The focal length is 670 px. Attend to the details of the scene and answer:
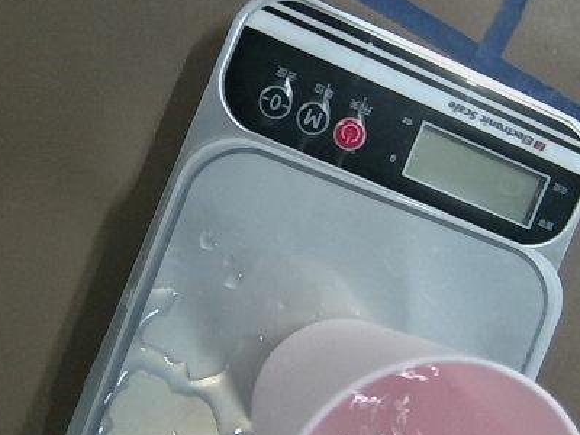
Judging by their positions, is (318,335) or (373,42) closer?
(318,335)

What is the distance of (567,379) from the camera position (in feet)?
0.946

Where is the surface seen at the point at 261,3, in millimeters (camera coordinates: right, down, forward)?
(-10, -75, 234)

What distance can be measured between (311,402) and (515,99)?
148 mm

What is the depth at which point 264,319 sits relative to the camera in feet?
0.749

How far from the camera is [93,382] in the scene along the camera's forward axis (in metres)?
0.224

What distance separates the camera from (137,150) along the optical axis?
24.6 centimetres

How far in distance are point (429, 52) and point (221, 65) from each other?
76 mm

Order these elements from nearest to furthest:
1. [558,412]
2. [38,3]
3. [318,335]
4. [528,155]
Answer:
1. [558,412]
2. [318,335]
3. [38,3]
4. [528,155]

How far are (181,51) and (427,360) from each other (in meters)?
0.145

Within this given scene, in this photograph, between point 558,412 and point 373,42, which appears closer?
point 558,412

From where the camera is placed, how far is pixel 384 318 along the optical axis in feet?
0.775

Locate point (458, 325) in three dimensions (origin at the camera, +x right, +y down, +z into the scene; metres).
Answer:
(0.059, 0.038, 0.241)

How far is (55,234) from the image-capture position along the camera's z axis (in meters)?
0.243

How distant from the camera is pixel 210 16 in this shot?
24.7 centimetres

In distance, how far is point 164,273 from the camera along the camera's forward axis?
22.1 cm

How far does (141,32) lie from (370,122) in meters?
0.089

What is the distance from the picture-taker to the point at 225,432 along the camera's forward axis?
22.9 centimetres

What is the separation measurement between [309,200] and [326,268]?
0.95 inches

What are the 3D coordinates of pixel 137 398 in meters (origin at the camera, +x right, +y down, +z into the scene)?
(-0.051, 0.060, 0.222)

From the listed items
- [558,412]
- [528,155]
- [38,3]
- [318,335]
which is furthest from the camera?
[528,155]

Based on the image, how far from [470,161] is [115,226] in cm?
13.3

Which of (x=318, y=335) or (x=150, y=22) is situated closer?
(x=318, y=335)
